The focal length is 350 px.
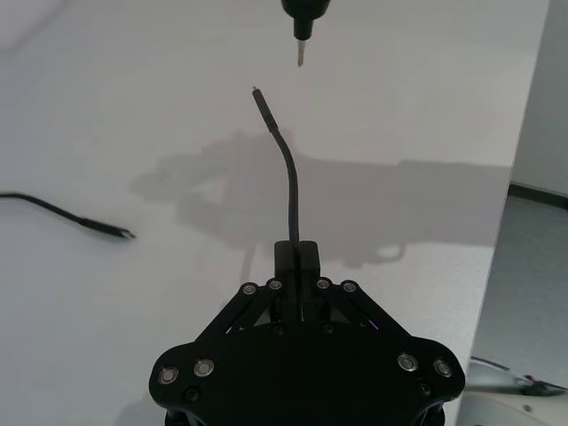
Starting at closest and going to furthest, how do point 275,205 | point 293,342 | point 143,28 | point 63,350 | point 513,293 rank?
point 293,342, point 63,350, point 275,205, point 143,28, point 513,293

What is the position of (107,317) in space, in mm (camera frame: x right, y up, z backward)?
(-110, -64, -217)

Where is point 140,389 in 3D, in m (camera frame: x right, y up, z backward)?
(-0.080, -0.098, -0.194)

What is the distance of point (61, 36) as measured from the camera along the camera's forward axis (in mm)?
388

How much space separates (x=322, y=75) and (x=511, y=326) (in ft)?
3.384

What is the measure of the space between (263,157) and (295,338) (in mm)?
198

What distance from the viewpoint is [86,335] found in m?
0.212

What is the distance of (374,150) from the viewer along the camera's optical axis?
0.297m

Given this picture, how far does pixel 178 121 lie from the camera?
31.0 centimetres

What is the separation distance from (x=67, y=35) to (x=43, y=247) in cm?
27.8

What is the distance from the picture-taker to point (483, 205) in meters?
0.269

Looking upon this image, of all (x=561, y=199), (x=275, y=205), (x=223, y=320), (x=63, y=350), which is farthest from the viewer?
(x=561, y=199)

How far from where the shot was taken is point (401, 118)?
31.8cm

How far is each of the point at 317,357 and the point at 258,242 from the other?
144mm

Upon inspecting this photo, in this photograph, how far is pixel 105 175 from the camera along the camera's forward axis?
273 millimetres

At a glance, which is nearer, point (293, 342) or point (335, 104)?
point (293, 342)

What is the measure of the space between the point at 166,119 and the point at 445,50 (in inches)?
11.78

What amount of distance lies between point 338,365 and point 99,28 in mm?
456

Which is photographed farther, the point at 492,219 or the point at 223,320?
the point at 492,219

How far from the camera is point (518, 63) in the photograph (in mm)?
354

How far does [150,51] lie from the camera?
1.224 ft

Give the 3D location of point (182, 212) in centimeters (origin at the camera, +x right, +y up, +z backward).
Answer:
(-7.4, 0.2, -25.7)

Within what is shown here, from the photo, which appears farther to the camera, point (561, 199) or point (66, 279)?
point (561, 199)
